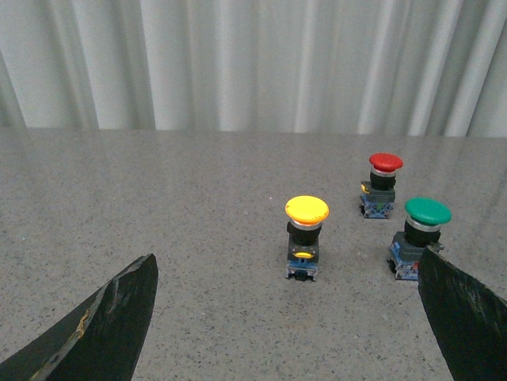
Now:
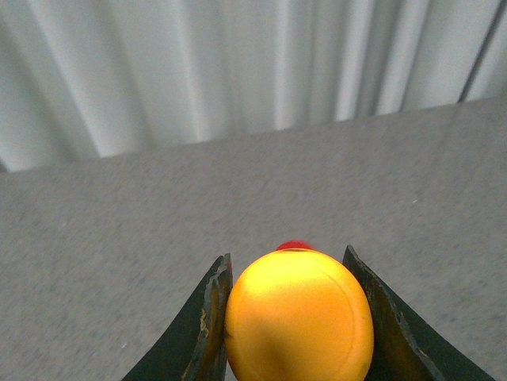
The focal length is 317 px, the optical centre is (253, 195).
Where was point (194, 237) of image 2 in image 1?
[298, 176]
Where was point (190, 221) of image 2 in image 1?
[294, 169]
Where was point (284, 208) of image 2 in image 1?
[367, 171]
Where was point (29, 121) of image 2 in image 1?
[183, 103]
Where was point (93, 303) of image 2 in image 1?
[228, 194]
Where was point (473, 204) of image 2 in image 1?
out of view
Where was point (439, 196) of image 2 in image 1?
[498, 181]
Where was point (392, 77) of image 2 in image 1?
[460, 107]
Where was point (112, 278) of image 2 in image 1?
[240, 185]
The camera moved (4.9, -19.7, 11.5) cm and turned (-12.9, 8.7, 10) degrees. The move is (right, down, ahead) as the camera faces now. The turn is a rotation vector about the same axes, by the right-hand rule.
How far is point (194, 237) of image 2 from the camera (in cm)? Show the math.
In image 1: (298, 176)
Lens distortion: small
Corrected for the turn = (298, 176) rotated by (12.9, -8.7, -10) degrees = (240, 99)
Disparity in y = 99 - 237 = -138 px
Pixels from centre = 99 - 195 = -96 px
Depth = (focal length * move down - pixels from centre * move ahead) / disparity = (317 * (-19.7) - (-96) * 11.5) / (-138) = (-6244.9 - (-1104)) / (-138) = -5140.9 / (-138) = 37.3 cm
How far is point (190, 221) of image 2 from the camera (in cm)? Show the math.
In image 1: (294, 169)
Lens distortion: small
Corrected for the turn = (294, 169) rotated by (12.9, -8.7, -10) degrees = (235, 92)
Disparity in y = 92 - 221 = -129 px
Pixels from centre = 92 - 195 = -103 px
Depth = (focal length * move down - pixels from centre * move ahead) / disparity = (317 * (-19.7) - (-103) * 11.5) / (-129) = (-6244.9 - (-1184.5)) / (-129) = -5060.4 / (-129) = 39.2 cm
